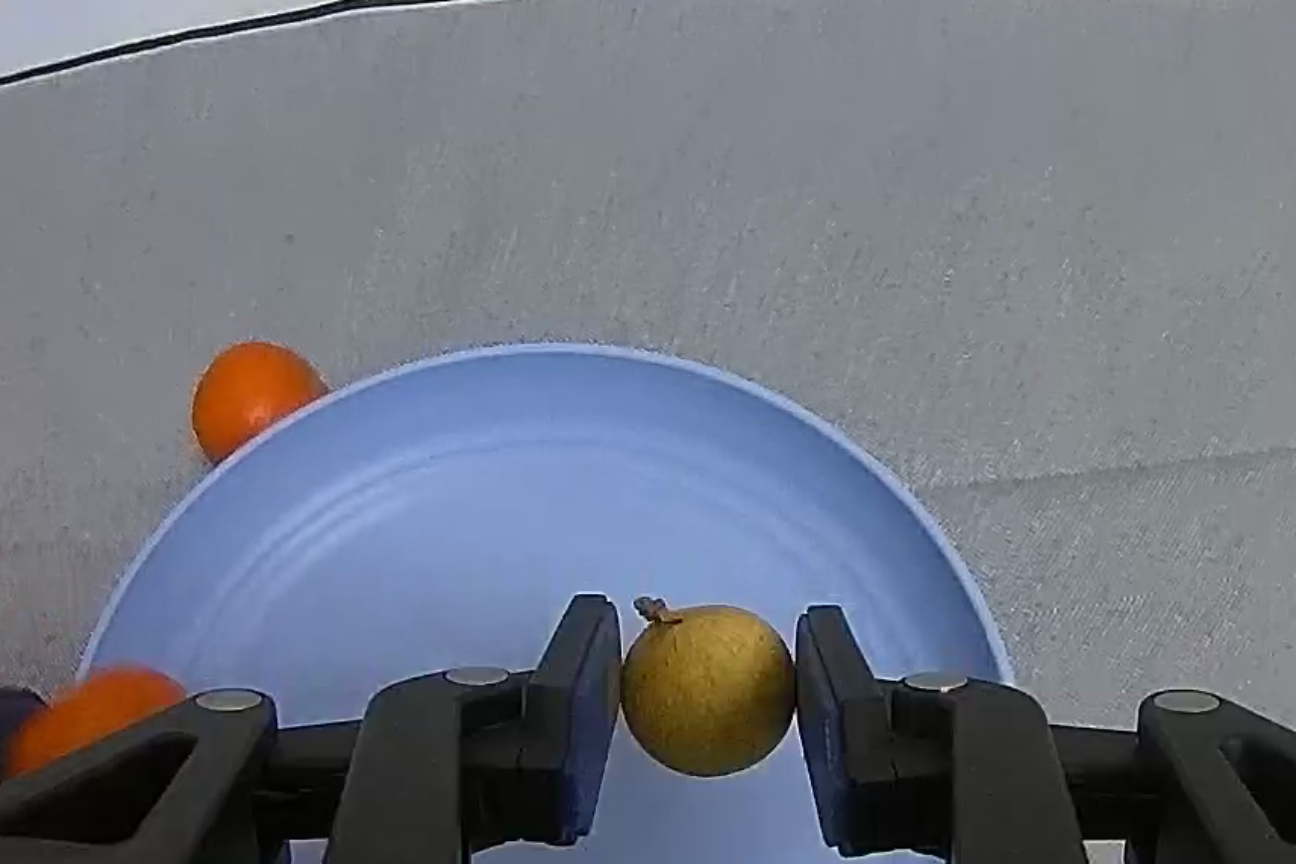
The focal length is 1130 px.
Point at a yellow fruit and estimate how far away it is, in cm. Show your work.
Location: (710, 690)
Endpoints: (699, 778), (717, 605)
Apparent span = sqrt((717 - 699)^2 + (778 - 605)^2) = 174 px
Actual span: about 2.1 cm
Distance from the camera = focal length * actual span / apparent span = 1130 * 2.1 / 174 = 13.6 cm
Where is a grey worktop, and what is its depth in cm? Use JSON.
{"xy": [1177, 258], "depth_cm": 30.6}
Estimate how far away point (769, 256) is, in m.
0.314
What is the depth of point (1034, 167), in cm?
32.9
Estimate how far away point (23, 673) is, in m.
0.243
